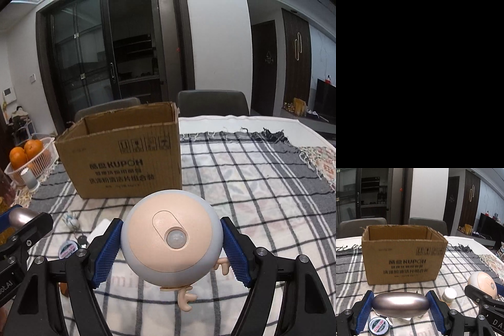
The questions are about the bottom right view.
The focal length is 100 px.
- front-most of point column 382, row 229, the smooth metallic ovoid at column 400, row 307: the smooth metallic ovoid at column 400, row 307
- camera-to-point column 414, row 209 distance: 147 cm
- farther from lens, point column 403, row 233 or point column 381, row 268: point column 403, row 233
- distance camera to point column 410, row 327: 20 cm
